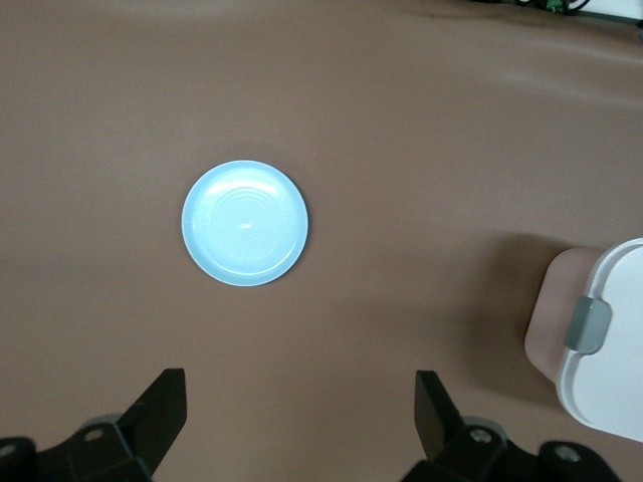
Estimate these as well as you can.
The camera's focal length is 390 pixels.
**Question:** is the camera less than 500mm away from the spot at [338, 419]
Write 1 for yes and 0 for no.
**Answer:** 0

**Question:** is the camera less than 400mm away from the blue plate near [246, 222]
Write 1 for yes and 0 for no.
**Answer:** 0

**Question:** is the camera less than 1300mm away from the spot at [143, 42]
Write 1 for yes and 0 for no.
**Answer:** 1

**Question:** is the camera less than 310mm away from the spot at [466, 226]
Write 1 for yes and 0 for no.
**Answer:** 0

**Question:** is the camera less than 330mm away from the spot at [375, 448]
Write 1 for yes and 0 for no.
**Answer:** 0

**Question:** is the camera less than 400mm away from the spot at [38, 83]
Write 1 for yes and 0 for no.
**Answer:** 0

